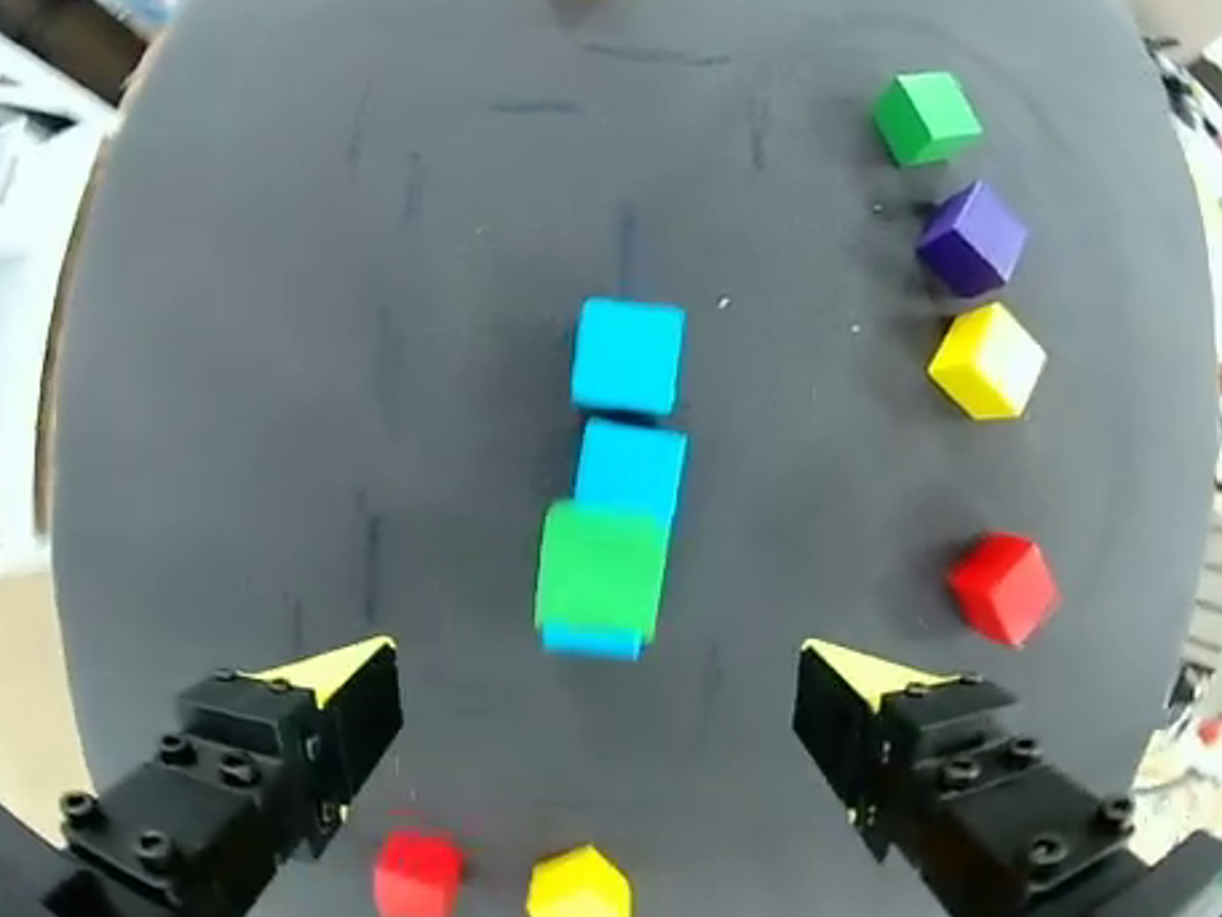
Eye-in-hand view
### Ignoring left and right, is the green cube near (602,557) up or down from the purple cube near (971,244) in the picture?
down

### What is the camera-frame offset (left/right, up/down, forward/back) of the purple cube near (971,244) relative to the blue cube near (627,338)?
right: 12.4cm / up: 4.0cm / back: 0.4cm

### For the yellow cube near (988,364) to reach the location of the purple cube near (971,244), what distances along the camera's left/right, up/down and forward/back are needed?
left: 0.1cm / up: 4.4cm / forward: 0.1cm

